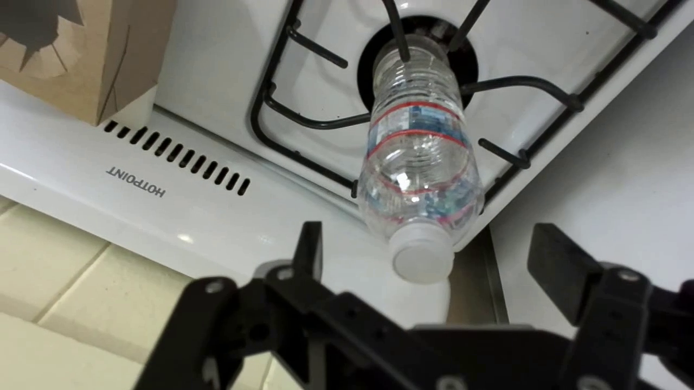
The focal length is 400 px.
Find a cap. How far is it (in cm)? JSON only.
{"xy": [420, 242], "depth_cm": 16.6}
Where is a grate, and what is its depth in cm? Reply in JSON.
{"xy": [227, 177], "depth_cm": 35.3}
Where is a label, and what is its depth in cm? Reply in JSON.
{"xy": [415, 117], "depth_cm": 21.5}
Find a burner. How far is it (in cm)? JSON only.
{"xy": [427, 26], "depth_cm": 31.7}
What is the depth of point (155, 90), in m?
0.318
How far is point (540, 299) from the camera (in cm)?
37.4
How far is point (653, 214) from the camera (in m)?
0.301
